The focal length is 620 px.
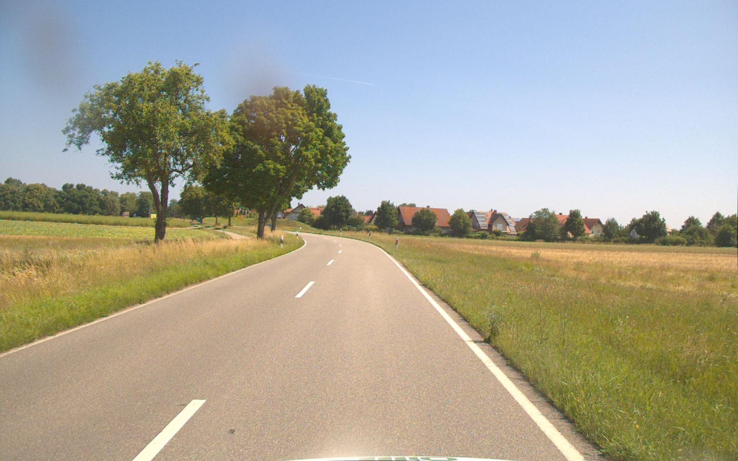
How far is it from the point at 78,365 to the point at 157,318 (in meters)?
3.62

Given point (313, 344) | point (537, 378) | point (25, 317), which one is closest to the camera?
point (537, 378)

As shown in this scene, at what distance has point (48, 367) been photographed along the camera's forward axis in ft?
22.4

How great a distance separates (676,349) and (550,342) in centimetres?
136

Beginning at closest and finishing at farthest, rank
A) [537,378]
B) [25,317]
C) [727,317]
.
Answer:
[537,378], [25,317], [727,317]

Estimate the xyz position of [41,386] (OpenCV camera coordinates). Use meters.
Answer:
(-3.18, 1.46, 5.92)

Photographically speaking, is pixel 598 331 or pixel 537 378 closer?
pixel 537 378

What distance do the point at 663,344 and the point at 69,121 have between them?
23.1 m

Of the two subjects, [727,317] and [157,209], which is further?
[157,209]

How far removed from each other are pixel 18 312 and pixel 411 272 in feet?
44.3

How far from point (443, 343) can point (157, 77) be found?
69.9 feet

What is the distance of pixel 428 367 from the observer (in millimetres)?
6867

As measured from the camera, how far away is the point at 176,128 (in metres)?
24.9

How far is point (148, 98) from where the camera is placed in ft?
79.1

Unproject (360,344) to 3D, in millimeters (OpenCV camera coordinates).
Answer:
(-191, 1475, 8189)

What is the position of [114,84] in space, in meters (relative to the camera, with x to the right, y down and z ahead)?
(-9.88, -5.14, 23.56)

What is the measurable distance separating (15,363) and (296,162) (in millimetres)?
41571

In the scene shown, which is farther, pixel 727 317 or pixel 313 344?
pixel 727 317

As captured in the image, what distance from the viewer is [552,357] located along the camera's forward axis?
6.33m

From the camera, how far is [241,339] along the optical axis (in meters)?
8.39

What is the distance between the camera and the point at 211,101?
88.7ft

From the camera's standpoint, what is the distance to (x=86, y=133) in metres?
24.3

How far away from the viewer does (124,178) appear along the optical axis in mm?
23620
